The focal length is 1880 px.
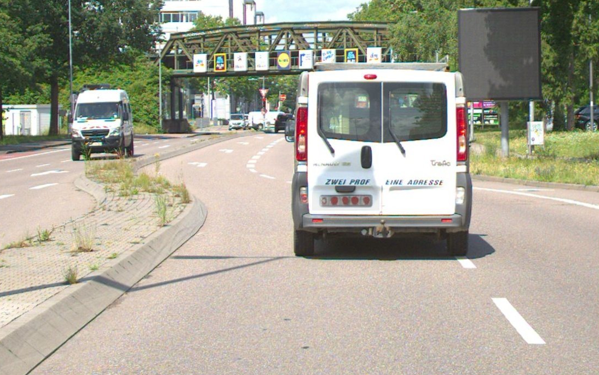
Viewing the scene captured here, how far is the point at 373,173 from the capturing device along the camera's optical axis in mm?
18586

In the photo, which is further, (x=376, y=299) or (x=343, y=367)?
(x=376, y=299)

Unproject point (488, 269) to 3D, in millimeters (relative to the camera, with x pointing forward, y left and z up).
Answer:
(18550, -1869, -804)

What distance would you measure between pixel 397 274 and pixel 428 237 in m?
0.98

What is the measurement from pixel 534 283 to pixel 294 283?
2.18 meters

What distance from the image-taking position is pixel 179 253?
64.6 feet

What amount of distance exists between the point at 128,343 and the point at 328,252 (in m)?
8.08

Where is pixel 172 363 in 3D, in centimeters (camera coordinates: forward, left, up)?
(1138, 77, -105)

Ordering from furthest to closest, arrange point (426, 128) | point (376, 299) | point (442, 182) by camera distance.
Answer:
1. point (426, 128)
2. point (442, 182)
3. point (376, 299)

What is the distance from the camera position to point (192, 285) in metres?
16.8

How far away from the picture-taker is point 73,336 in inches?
484

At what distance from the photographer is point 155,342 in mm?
12495

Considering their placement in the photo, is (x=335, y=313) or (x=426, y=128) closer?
(x=335, y=313)

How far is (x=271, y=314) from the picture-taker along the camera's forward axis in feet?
46.7

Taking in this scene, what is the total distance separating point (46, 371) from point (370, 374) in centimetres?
188

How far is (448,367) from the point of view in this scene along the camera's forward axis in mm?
11309

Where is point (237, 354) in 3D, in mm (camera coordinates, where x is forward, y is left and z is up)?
(11843, 390, -1042)

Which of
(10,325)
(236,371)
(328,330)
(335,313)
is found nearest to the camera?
(236,371)

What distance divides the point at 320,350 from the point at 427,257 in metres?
7.81

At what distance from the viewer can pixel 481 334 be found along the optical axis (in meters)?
13.1

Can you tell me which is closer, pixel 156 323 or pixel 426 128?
pixel 156 323

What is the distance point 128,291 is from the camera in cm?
1532

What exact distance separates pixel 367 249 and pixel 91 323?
8.47 m
